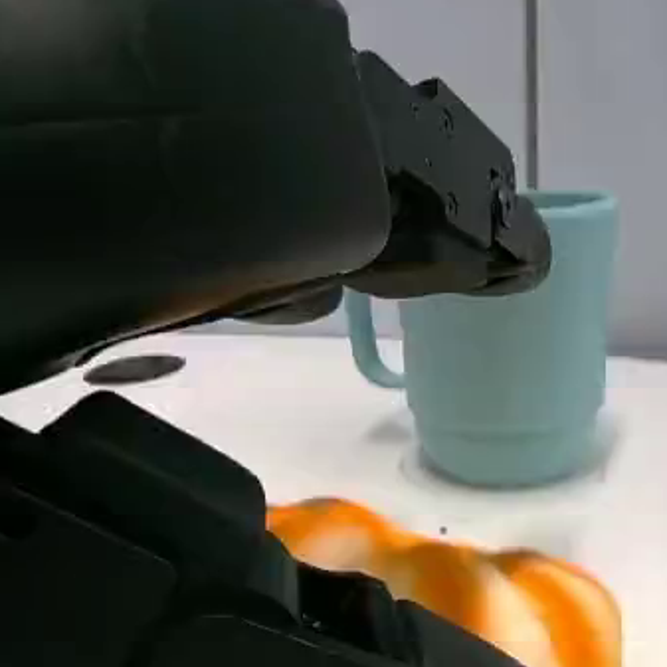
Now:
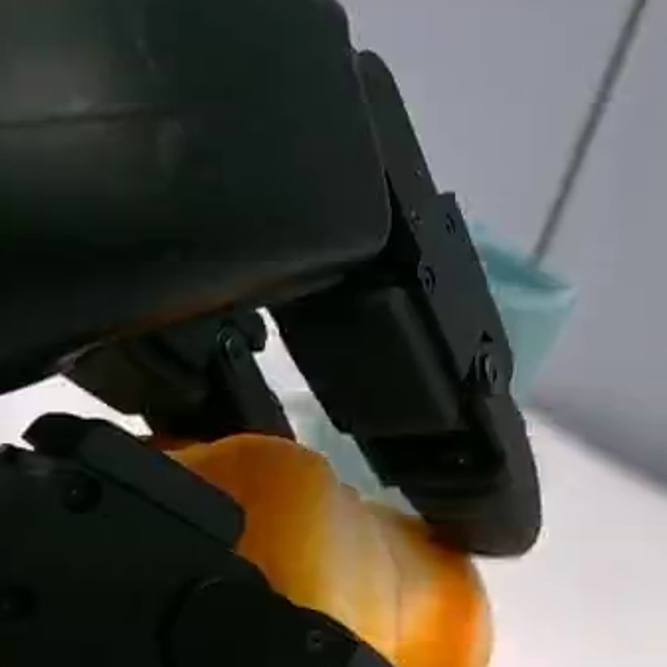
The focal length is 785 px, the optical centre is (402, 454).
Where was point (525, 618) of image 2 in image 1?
out of view
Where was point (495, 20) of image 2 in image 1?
[402, 30]
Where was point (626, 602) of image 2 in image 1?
out of view
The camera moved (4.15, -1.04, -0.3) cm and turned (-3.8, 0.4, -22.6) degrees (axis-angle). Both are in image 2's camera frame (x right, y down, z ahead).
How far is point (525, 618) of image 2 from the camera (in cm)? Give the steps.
Match in image 1: out of view, so can't triangulate
Depth by eye: about 26.3 cm
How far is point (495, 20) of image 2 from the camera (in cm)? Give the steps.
Match in image 1: (402, 30)
Lens distortion: too large to triangulate
Depth by eye: about 40.1 cm
